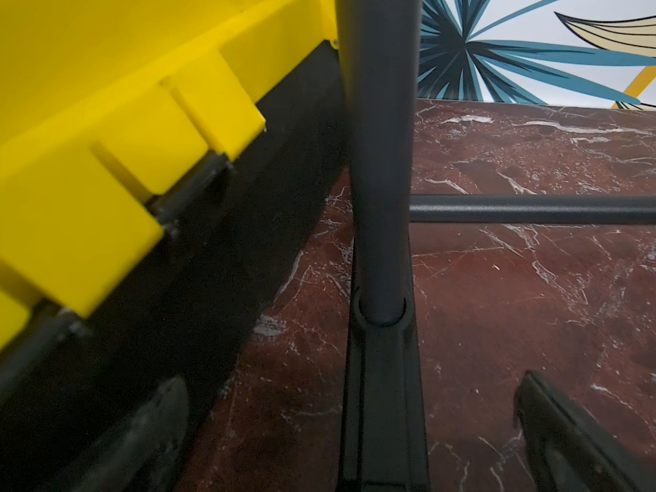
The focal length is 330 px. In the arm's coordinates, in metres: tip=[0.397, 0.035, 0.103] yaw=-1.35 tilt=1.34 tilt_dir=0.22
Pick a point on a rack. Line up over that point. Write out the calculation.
Rack: pixel (373, 107)
Where the gripper would land: (353, 446)
Gap right in the image ≈ 0.006 m
Gap up in the image ≈ 0.044 m
Image right, in the arm's axes = (cos(yaw), sin(yaw)) = (cos(-1.35), sin(-1.35)) = (0.219, -0.976)
Image up, in the arm's axes = (-sin(yaw), cos(yaw)) = (0.976, 0.219)
Move = gap right * image right + gap up * image up = 0.006 * (0.219, -0.976) + 0.044 * (0.976, 0.219) = (0.044, 0.004) m
New position = tip + move = (0.397, 0.035) + (0.044, 0.004) = (0.441, 0.039) m
Length of the move = sqrt(0.044^2 + 0.004^2) = 0.044 m
Lined up to begin with (within 0.02 m)? 0.044 >= 0.02, so no
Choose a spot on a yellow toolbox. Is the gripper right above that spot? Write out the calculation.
Yellow toolbox: pixel (32, 107)
Where the gripper would land: (353, 446)
Gap right in the image ≈ -0.064 m
Gap up in the image ≈ 0.022 m
Image right, in the arm's axes = (cos(yaw), sin(yaw)) = (cos(-1.35), sin(-1.35)) = (0.219, -0.976)
Image up, in the arm's axes = (-sin(yaw), cos(yaw)) = (0.976, 0.219)
Move = gap right * image right + gap up * image up = -0.064 * (0.219, -0.976) + 0.022 * (0.976, 0.219) = (0.007, 0.067) m
New position = tip + move = (0.397, 0.035) + (0.007, 0.067) = (0.404, 0.102) m
Length of the move = sqrt(0.007^2 + 0.067^2) = 0.067 m
Lined up (within 0.02 m)? 0.067 >= 0.02, so no
